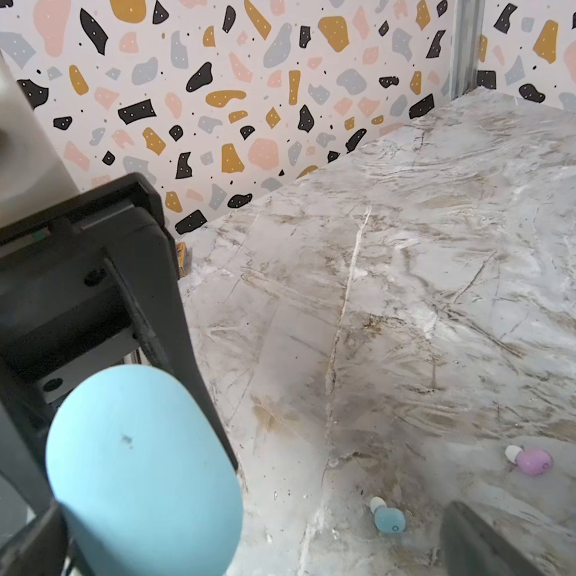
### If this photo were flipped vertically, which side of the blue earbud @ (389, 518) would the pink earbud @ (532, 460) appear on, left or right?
Right.

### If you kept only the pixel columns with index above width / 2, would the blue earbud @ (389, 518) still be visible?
Yes.

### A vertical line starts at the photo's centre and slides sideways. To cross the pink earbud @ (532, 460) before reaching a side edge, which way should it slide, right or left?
Right.

